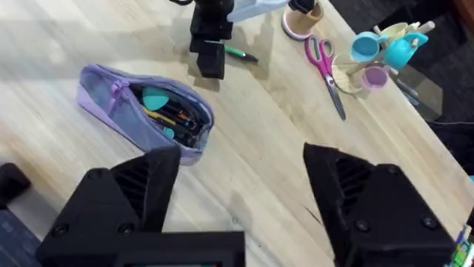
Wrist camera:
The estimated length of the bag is 21.3cm.
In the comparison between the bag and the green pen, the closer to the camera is the bag.
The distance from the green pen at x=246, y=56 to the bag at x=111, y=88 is 27.7cm.
